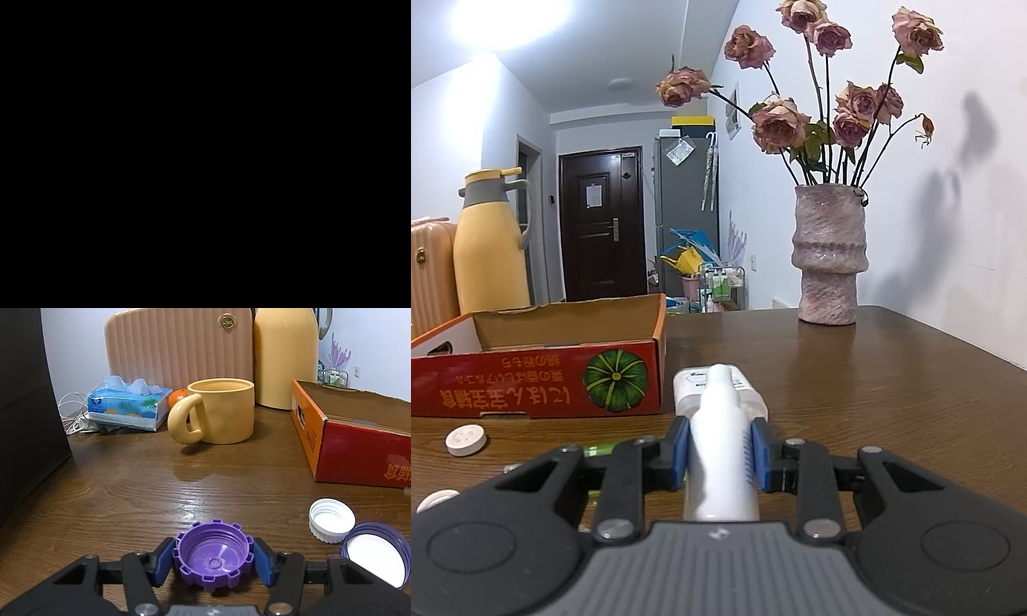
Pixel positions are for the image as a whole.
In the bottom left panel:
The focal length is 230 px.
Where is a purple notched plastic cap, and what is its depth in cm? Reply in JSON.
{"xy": [212, 556], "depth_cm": 15.1}
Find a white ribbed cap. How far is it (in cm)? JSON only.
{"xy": [331, 521], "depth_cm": 17.3}
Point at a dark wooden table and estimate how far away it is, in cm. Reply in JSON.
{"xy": [142, 491], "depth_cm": 24.3}
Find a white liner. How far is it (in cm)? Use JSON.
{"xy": [377, 561], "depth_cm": 14.4}
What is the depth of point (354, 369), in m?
1.495
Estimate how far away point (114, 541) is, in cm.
18.5
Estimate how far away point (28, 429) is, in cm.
23.1
